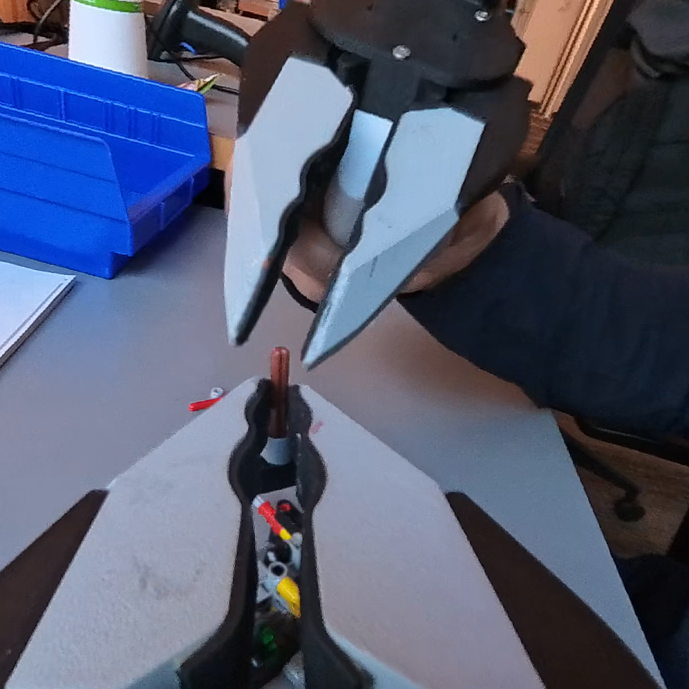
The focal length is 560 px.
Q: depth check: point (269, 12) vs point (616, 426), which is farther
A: Point (269, 12).
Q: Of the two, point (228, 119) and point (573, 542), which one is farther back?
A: Point (228, 119).
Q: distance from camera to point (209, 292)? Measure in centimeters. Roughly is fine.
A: Approx. 45 cm.
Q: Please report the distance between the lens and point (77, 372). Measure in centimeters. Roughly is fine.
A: Approx. 32 cm.
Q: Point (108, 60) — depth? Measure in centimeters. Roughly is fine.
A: Approx. 60 cm.
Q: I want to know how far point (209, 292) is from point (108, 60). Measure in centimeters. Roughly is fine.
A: Approx. 32 cm.
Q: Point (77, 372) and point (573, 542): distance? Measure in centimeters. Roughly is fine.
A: Approx. 30 cm.
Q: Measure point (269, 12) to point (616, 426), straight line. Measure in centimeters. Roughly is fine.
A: Approx. 271 cm.
